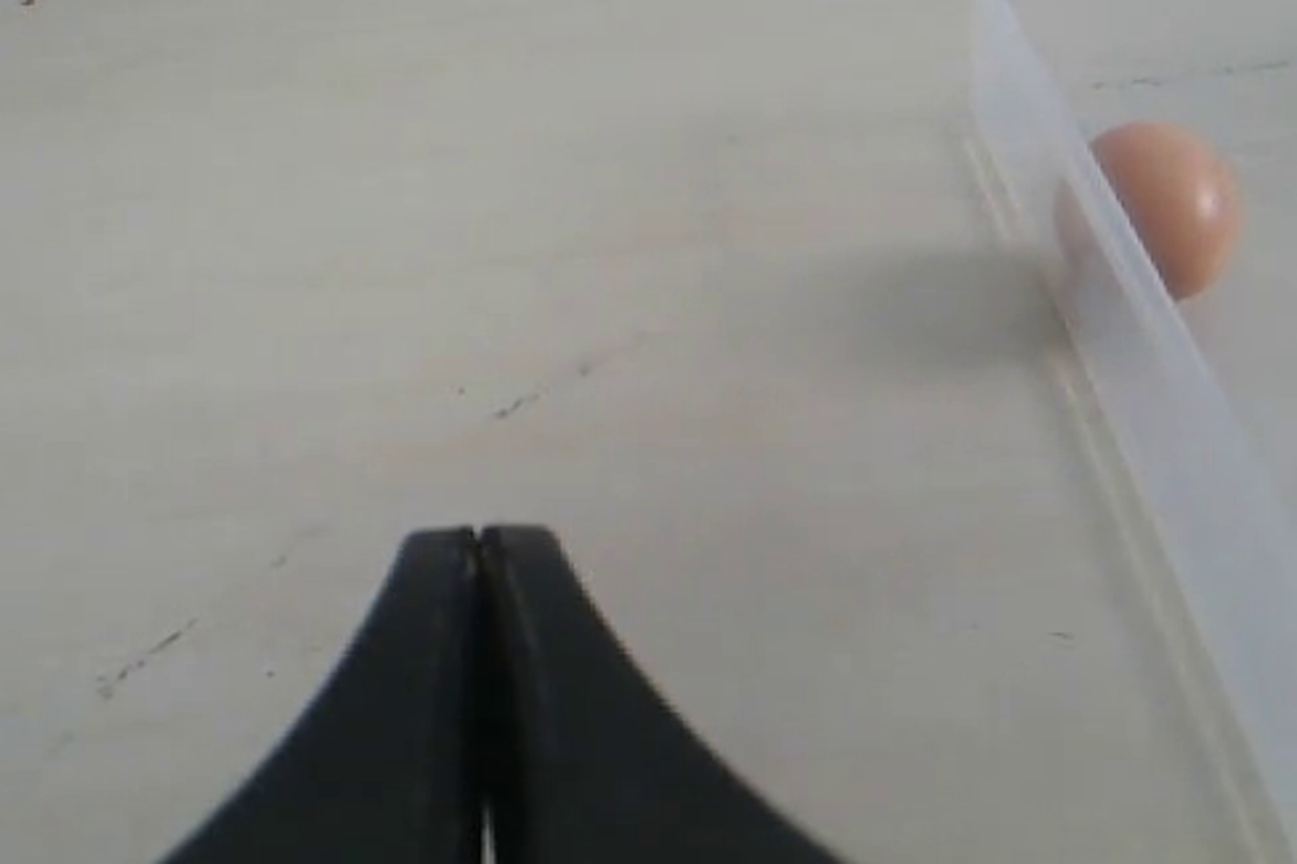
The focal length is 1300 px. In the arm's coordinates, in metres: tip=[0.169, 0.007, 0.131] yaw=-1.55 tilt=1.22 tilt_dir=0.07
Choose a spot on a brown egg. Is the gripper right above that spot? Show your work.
Brown egg: pixel (1173, 187)
Spot straight below the gripper: below the image
Error right in the image ≈ 0.167 m
Error up in the image ≈ 0.206 m
Image right, in the arm's axes = (cos(yaw), sin(yaw)) = (cos(-1.55), sin(-1.55)) = (0.021, -1.000)
Image up, in the arm's axes = (-sin(yaw), cos(yaw)) = (1.000, 0.021)
Move = error right × image right + error up × image up = 0.167 × (0.021, -1.000) + 0.206 × (1.000, 0.021) = (0.210, -0.163) m
Goal = tip + move = (0.169, 0.007) + (0.210, -0.163) = (0.379, -0.156) m
Length of the move = √(0.210² + (-0.163)²) = 0.266 m
Lined up (within 0.02 m)? 0.266 ≥ 0.02, so no
